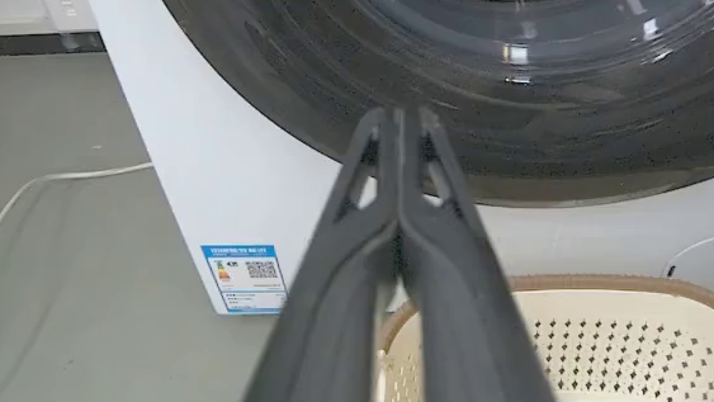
- depth to pixel (491, 62): 42.1cm.
- 3D dist pixel (250, 103) to pixel (90, 364): 41.5cm.
- pixel (90, 364) distance from viewpoint: 70.1cm.
- distance from camera to pixel (627, 354): 55.1cm.
- distance camera to pixel (15, 79): 110.5cm.
- depth of pixel (250, 103): 42.1cm.
- camera proximity pixel (582, 365) vs pixel (490, 142): Pixel (490, 142).
